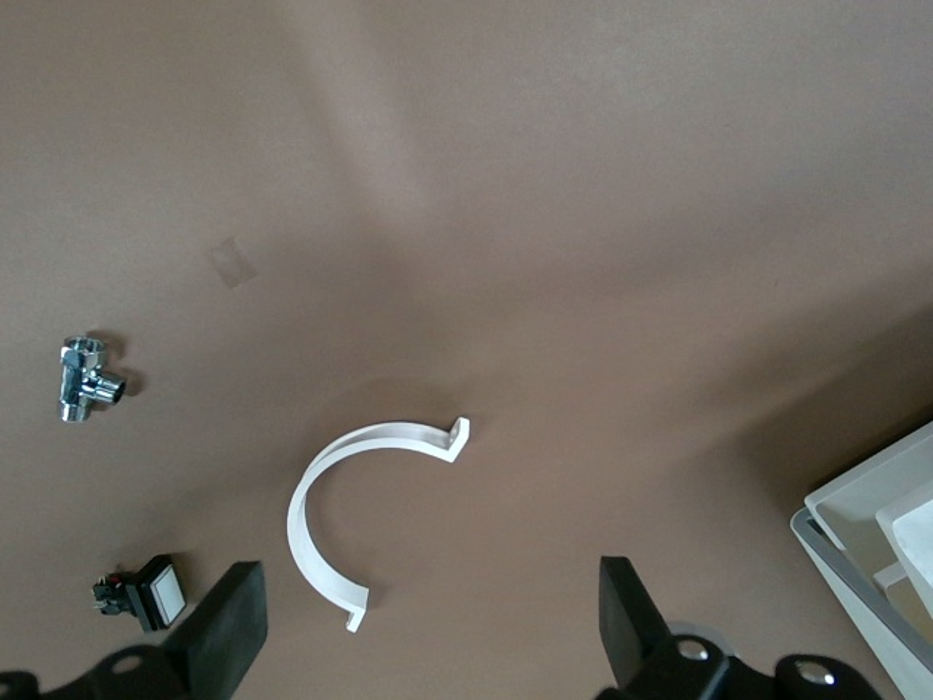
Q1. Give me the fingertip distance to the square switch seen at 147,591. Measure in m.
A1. 0.363 m

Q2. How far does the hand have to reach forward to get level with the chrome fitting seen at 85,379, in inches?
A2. 8.7 in

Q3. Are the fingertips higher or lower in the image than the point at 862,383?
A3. Lower

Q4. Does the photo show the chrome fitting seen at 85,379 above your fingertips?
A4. Yes

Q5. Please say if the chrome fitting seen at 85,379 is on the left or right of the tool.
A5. Left

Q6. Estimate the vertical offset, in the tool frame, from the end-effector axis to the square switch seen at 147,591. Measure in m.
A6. Down: 0.136 m

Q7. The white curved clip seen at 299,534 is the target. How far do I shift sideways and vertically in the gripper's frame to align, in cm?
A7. Left: 12.1 cm, down: 9.7 cm

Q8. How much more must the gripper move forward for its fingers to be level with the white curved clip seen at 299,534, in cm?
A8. 25.9 cm

